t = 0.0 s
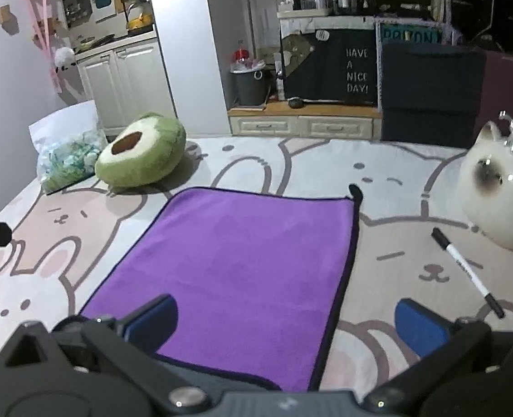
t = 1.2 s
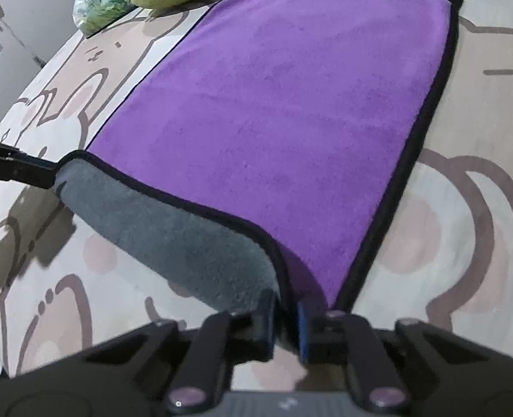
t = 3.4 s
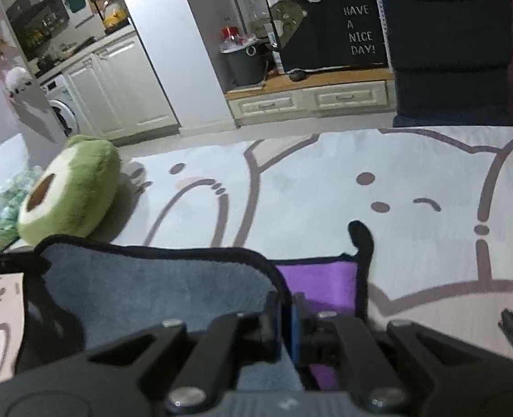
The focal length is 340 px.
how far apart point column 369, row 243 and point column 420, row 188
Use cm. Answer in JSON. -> {"result_cm": 8}
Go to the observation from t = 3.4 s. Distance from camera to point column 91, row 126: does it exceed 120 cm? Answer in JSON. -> {"result": true}
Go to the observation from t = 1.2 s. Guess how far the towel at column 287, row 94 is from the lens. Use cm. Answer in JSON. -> {"result_cm": 25}
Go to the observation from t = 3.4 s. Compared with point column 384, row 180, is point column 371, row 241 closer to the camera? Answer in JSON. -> {"result": true}
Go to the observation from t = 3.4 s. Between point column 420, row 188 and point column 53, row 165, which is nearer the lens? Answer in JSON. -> {"result": "point column 420, row 188"}
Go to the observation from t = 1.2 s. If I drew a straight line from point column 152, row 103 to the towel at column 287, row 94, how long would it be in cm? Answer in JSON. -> {"result_cm": 14}
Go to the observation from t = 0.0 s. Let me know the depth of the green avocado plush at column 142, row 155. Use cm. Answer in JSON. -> {"result_cm": 54}
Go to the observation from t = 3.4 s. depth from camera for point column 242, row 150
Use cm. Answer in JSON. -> {"result_cm": 44}
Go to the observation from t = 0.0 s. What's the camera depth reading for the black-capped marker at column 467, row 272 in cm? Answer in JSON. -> {"result_cm": 32}
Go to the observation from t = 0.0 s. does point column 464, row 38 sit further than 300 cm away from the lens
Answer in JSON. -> {"result": false}
